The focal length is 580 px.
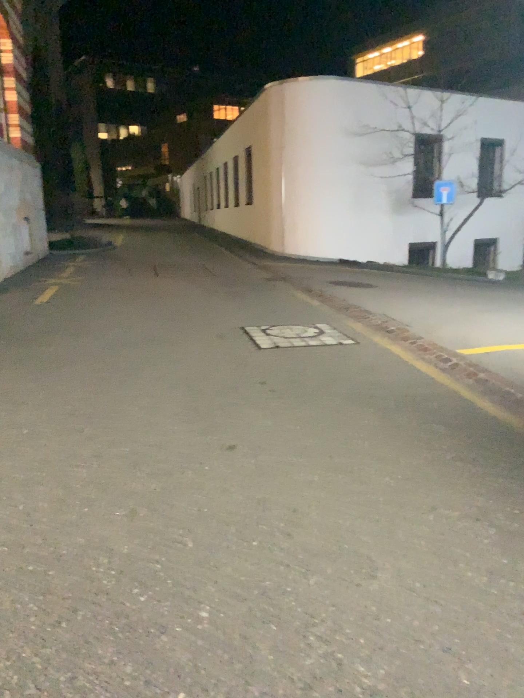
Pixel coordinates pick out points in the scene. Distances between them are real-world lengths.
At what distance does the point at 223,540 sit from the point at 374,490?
0.88 metres

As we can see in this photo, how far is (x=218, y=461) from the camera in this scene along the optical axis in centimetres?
332

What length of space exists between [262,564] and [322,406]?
1.91 metres

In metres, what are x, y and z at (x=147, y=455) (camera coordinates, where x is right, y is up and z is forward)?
(-0.66, -0.67, 3.37)

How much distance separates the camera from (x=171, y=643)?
1950 mm

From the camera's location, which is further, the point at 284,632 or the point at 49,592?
the point at 49,592

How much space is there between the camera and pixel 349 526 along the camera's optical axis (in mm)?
2662

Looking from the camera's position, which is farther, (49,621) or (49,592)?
(49,592)

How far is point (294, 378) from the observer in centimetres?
475

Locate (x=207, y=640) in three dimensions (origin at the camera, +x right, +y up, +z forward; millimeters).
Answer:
(-182, -1020, 1966)

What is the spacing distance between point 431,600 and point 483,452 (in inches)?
59.3

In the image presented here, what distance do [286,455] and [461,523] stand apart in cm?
107

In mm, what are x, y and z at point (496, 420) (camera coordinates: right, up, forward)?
(1640, -547, 4016)

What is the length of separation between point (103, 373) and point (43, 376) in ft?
1.55

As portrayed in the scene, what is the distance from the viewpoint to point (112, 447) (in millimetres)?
3469

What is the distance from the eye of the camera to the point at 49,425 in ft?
12.4

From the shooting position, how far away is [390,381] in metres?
4.72

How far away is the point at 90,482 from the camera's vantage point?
3.03 metres

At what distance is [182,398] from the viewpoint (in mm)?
4305

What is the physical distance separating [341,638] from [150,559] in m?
0.85
